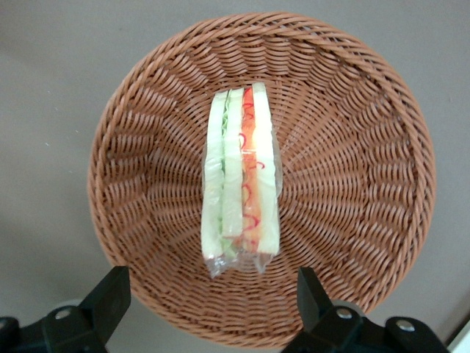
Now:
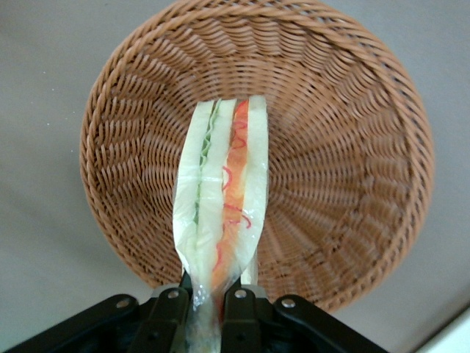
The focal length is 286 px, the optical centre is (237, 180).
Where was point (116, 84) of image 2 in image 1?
[133, 98]
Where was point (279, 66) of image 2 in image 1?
[287, 85]
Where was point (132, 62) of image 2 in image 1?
[152, 76]
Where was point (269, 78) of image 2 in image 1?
[278, 95]
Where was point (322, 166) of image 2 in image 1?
[329, 176]
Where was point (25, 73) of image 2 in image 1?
[30, 93]
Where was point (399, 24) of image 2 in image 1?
[387, 52]
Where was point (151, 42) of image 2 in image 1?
[173, 57]
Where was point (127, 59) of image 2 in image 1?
[148, 72]
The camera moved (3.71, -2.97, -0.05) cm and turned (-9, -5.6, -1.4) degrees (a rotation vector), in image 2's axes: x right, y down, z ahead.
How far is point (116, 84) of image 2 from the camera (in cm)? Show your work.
Same point in image 1: (133, 98)
Lens distortion: small
With the camera's turn undone = (133, 98) rotated by (9, 5.6, 1.4) degrees = (161, 48)
Shift in x = 161 − 116 = 45 px
Pixels from centre = 161 − 237 = -76 px
Depth = (focal length × move right − pixels from centre × move ahead) ÷ shift = (286 × 3.71 − (-76) × (-0.05)) ÷ 45 = (1061.06 − 3.8) ÷ 45 = 1057.26 ÷ 45 = 23.5 cm
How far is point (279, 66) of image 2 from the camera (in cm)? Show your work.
Same point in image 1: (287, 85)
Lens distortion: small
With the camera's turn undone = (287, 85) rotated by (9, 5.6, 1.4) degrees = (324, 31)
Shift in x = 324 − 279 = 45 px
Pixels from centre = 324 − 237 = 87 px
Depth = (focal length × move right − pixels from centre × move ahead) ÷ shift = (286 × 3.71 − 87 × (-0.05)) ÷ 45 = (1061.06 − (-4.35)) ÷ 45 = 1065.41 ÷ 45 = 23.7 cm
